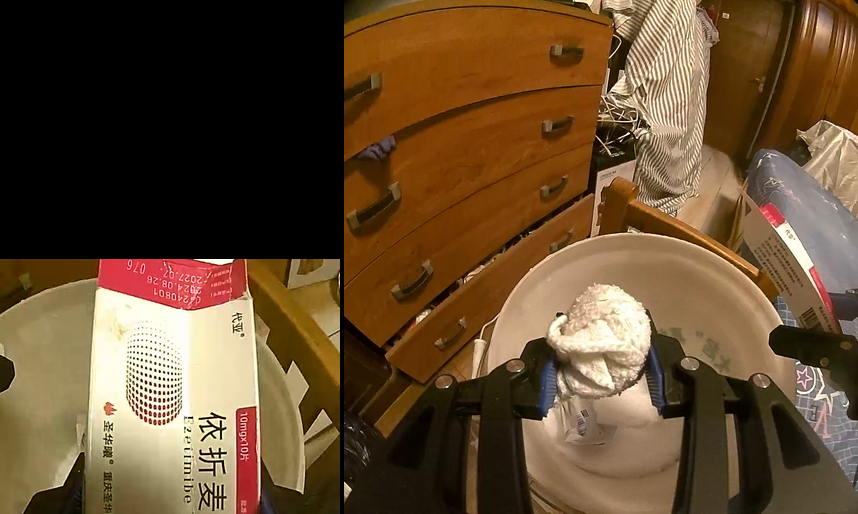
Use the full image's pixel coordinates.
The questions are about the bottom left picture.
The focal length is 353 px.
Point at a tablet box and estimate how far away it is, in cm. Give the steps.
Pixel: (175, 426)
Edges: (85, 438), (259, 444)
Size in pixels = sqrt((259 - 85)^2 + (444 - 438)^2) = 174 px
True size: about 4.9 cm
Distance = focal length * true size / size in pixels = 353 * 4.9 / 174 = 9.9 cm
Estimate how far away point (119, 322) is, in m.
0.102
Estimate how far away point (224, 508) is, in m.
0.095
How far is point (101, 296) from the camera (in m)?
0.103
